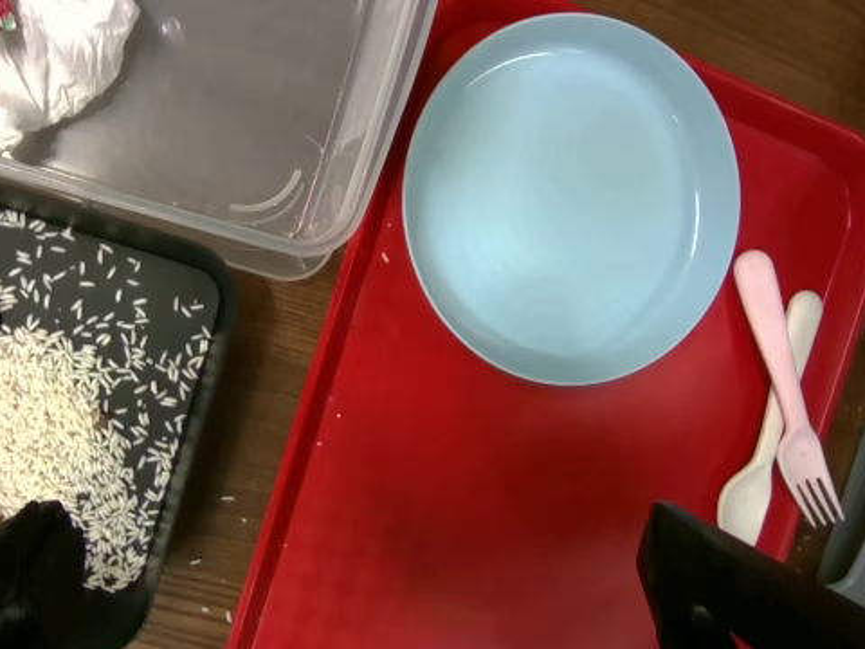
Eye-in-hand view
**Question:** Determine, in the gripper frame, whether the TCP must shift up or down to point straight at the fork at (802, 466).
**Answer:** Down

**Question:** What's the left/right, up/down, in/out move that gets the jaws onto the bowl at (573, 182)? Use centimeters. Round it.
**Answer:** Right: 11 cm; up: 0 cm; forward: 24 cm

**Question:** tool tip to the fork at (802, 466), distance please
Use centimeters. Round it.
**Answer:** 35 cm

